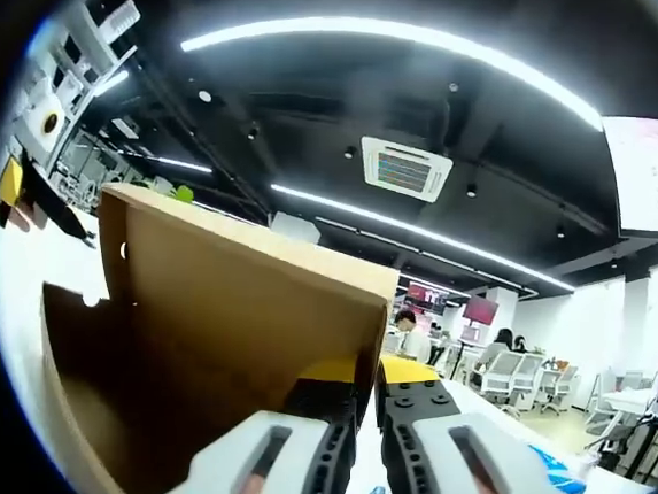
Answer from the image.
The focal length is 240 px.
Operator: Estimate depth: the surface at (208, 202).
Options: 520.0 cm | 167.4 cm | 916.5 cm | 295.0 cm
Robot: 520.0 cm
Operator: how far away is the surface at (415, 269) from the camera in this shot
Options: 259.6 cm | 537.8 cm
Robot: 537.8 cm
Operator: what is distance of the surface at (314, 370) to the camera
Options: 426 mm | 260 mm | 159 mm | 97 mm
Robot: 97 mm
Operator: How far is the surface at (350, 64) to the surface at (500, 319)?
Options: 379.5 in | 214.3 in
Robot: 214.3 in
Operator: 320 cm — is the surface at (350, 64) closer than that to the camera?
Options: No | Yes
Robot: Yes
